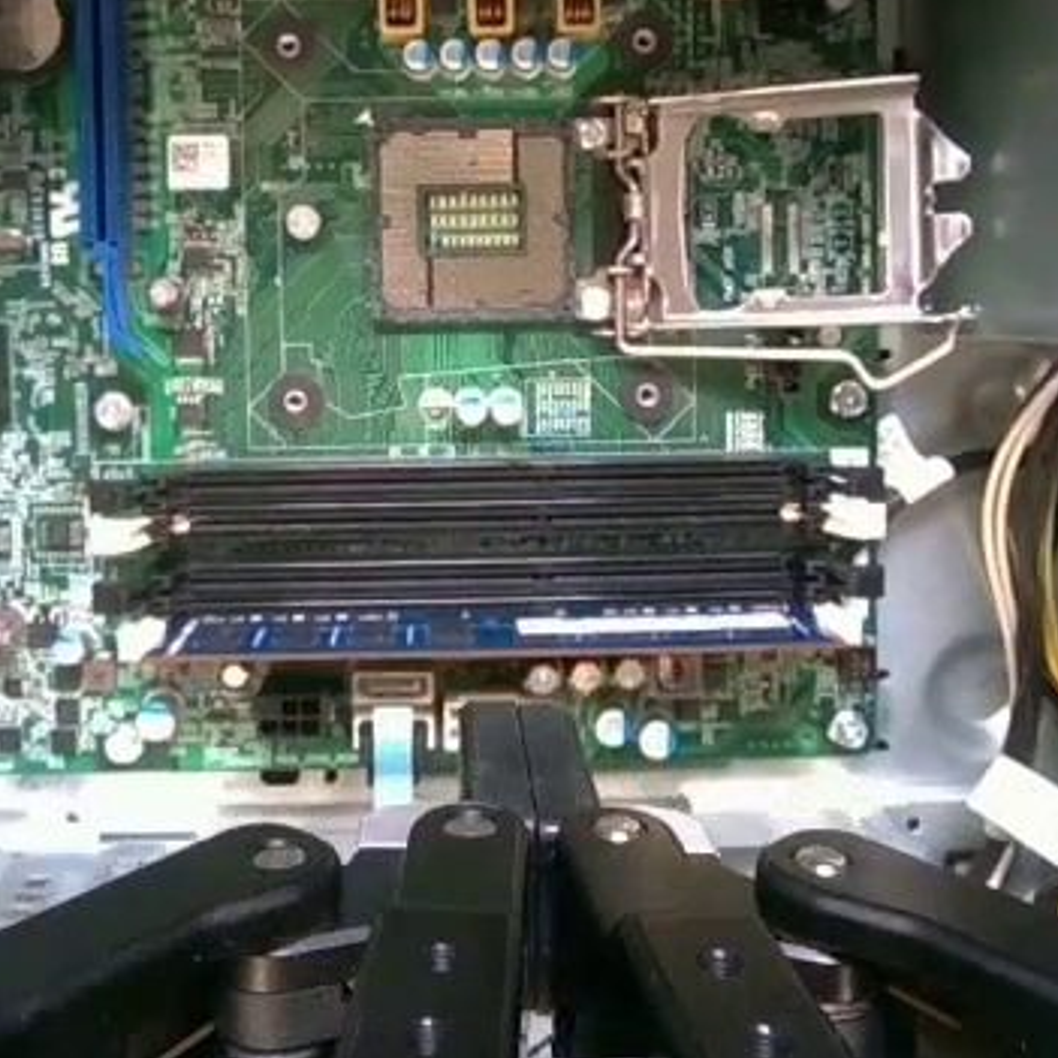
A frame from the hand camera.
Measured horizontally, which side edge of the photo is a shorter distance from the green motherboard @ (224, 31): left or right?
Left
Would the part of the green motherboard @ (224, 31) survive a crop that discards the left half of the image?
No
